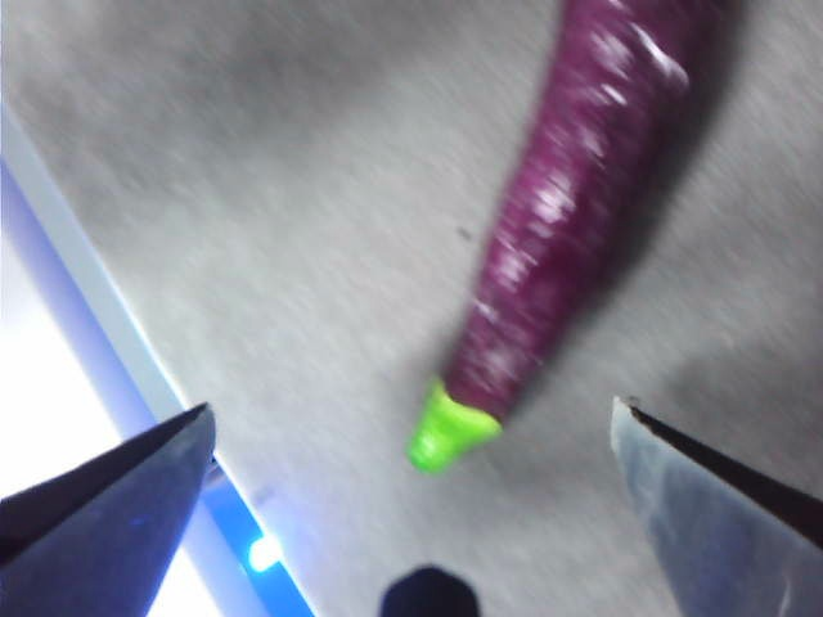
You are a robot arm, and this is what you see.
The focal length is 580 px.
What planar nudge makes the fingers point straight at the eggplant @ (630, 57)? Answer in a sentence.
Before approaching the eggplant, the arm must first move 49 millimetres right and 78 millimetres up.
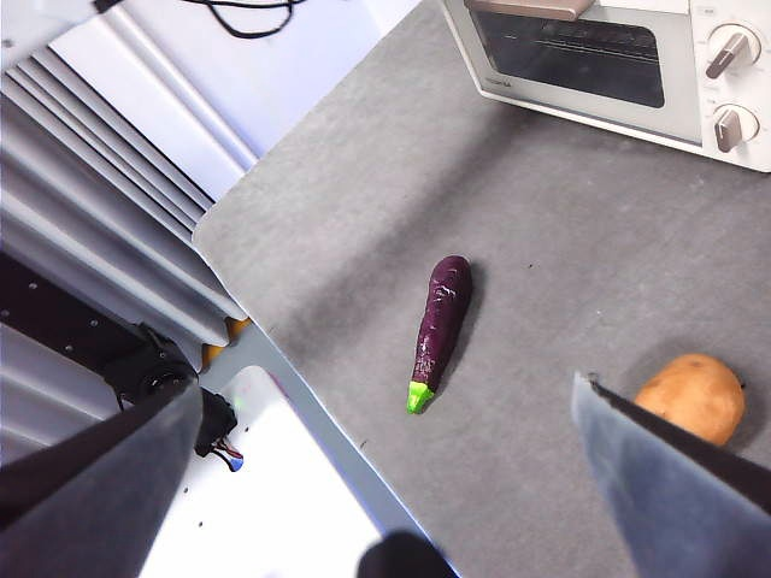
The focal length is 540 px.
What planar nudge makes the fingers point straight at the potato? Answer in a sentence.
Before approaching the potato, the arm must first move 207 millimetres right and 131 millimetres down.
